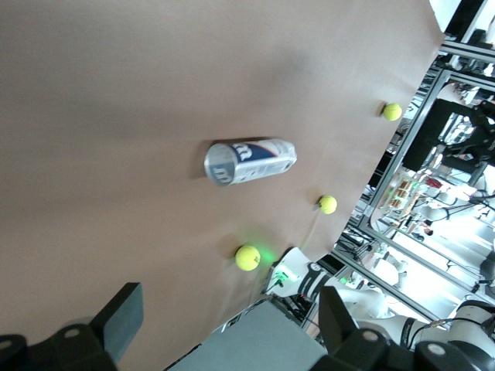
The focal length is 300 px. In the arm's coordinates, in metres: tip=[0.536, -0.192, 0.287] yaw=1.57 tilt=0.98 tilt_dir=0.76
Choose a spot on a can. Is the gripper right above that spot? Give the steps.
Can: pixel (249, 161)
Spot straight below the gripper: (39, 123)
Offset right in the picture ≈ 0.266 m
Offset up in the picture ≈ -0.172 m
Picture right, in the arm's axes = (cos(yaw), sin(yaw)) = (cos(1.57), sin(1.57)) = (0.001, 1.000)
Picture up, in the arm's axes = (-sin(yaw), cos(yaw)) = (-1.000, 0.001)
Move = offset right × picture right + offset up × picture up = 0.266 × (0.001, 1.000) + (-0.172) × (-1.000, 0.001) = (0.172, 0.266) m
Goal = tip + move = (0.536, -0.192) + (0.172, 0.266) = (0.708, 0.074) m
Length of the move = √(0.172² + 0.266²) = 0.317 m
Lined up (within 0.02 m)? 0.317 ≥ 0.02, so no
